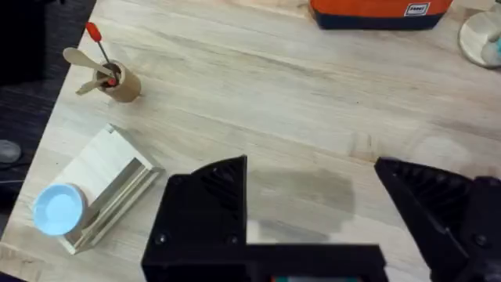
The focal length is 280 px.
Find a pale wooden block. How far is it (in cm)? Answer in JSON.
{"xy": [106, 188], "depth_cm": 45.5}
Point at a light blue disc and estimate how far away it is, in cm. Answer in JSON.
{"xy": [59, 211], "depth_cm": 43.5}
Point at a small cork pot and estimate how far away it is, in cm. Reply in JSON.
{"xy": [118, 81], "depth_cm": 48.2}
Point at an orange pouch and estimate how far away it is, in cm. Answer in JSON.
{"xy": [381, 12], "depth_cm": 48.2}
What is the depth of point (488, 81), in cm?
49.1
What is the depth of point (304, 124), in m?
0.50
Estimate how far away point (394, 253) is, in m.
0.45
